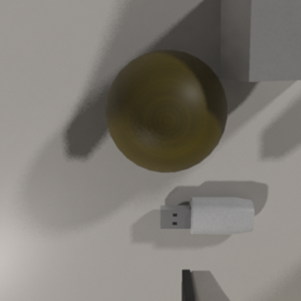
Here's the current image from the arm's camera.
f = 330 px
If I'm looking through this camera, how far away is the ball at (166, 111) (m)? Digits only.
0.090
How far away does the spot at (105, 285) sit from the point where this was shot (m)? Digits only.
0.148
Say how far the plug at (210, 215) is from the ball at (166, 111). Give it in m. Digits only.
0.054
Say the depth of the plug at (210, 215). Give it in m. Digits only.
0.126
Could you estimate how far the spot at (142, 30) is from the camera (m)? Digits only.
0.123
